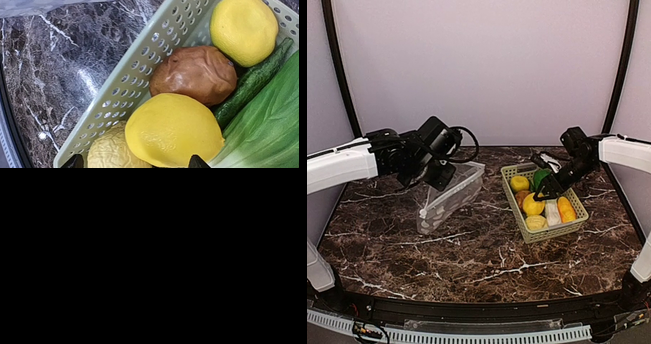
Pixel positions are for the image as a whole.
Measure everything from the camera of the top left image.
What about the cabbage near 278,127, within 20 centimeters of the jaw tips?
yes
